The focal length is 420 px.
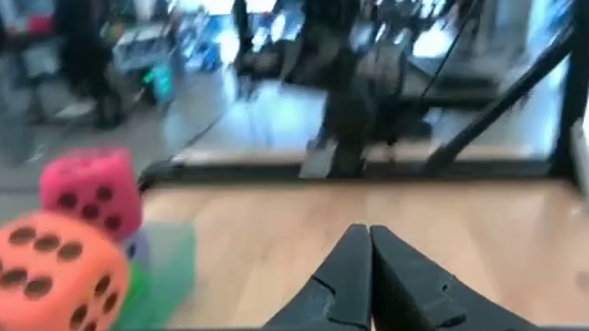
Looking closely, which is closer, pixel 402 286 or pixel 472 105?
pixel 402 286

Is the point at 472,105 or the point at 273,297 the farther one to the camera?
the point at 472,105

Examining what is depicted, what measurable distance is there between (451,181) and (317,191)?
0.235 m

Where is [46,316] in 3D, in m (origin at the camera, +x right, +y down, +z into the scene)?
(-0.152, 0.093, 0.266)

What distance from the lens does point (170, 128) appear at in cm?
380.2

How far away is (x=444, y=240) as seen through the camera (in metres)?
0.541

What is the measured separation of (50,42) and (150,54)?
0.975 metres

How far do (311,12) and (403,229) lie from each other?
31.9 cm

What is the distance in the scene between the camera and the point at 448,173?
70.2 cm

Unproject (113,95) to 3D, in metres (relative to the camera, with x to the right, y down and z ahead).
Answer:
(-1.692, -0.657, 4.049)

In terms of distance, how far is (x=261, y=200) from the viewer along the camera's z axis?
697 mm

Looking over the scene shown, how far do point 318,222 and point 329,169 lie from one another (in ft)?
0.494

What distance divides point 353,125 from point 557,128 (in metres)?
0.343

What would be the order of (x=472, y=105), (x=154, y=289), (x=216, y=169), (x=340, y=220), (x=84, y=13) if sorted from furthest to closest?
(x=84, y=13) → (x=472, y=105) → (x=216, y=169) → (x=340, y=220) → (x=154, y=289)

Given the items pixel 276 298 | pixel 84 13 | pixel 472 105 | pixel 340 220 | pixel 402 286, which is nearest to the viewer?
pixel 402 286

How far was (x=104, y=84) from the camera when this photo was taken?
398.7 centimetres

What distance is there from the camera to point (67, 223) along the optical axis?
0.313 meters

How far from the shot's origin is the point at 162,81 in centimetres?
447.0

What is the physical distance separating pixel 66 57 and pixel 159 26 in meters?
1.087

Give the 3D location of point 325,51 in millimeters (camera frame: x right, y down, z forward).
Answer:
(34, -122, 446)

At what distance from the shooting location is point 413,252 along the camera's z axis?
0.283 ft

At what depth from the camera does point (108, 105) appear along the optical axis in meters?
4.026

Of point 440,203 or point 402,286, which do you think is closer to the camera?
point 402,286
